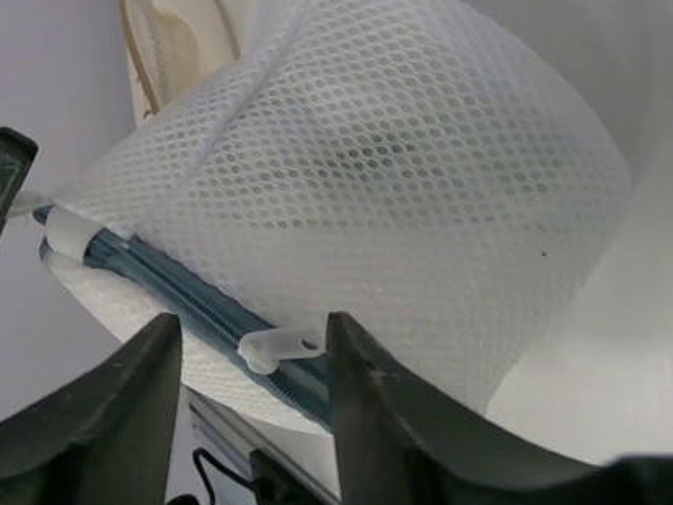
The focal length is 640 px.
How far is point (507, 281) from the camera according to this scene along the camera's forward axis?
17.5 cm

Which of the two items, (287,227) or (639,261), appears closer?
(287,227)

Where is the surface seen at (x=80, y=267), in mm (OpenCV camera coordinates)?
(-71, 4, 171)

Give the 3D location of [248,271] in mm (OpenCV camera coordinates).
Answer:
(-23, 5, 162)

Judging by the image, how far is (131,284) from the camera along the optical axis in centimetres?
16.2

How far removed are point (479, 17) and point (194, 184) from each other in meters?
0.087

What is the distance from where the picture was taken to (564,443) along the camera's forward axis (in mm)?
283

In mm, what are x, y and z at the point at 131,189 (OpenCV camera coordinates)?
(-56, -17, 169)

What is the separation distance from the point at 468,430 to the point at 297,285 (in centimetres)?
8.5

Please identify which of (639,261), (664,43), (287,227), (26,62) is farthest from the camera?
(26,62)

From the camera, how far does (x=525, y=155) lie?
0.169 metres

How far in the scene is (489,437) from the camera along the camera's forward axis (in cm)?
8.3

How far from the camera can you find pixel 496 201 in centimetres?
17.0

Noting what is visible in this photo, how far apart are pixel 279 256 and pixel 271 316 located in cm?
1.6

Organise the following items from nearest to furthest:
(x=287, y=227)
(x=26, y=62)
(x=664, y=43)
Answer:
(x=287, y=227) → (x=664, y=43) → (x=26, y=62)

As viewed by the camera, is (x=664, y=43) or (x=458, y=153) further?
(x=664, y=43)

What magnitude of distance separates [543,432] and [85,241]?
21.7cm

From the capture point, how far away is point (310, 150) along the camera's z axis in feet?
0.557

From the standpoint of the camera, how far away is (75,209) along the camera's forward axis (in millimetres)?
172

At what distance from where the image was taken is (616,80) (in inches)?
8.69

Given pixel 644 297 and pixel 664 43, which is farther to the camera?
pixel 644 297

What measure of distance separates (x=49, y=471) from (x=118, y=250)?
0.365ft

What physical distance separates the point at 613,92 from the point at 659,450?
13.0 centimetres
